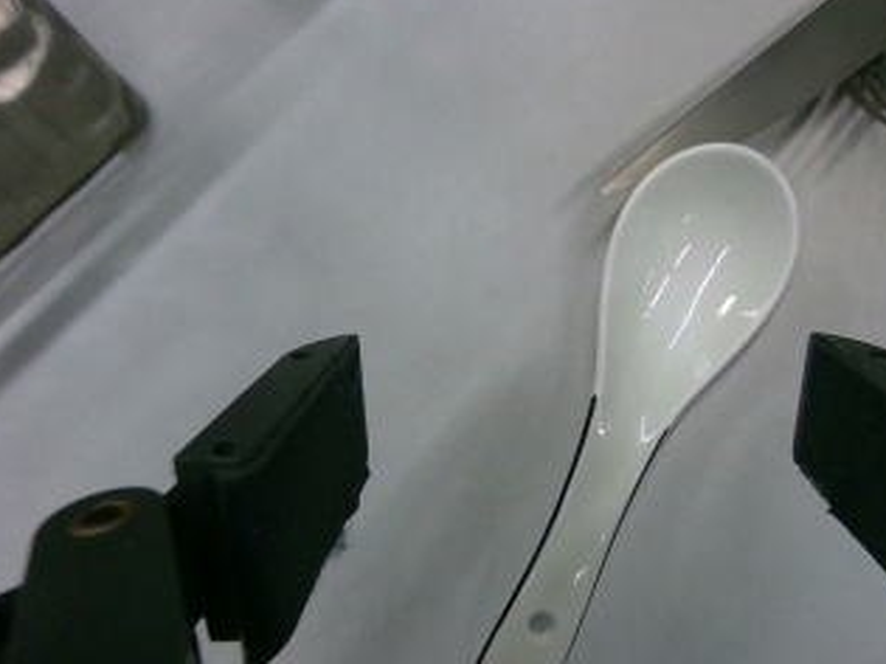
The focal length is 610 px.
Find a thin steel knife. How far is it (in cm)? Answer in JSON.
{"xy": [848, 29], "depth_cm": 17.4}
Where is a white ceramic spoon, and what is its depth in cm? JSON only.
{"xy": [707, 234], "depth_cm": 15.4}
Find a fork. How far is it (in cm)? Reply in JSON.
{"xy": [878, 88], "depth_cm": 17.2}
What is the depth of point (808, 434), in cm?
9.6
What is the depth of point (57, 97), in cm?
13.4
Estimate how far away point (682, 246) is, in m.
0.155
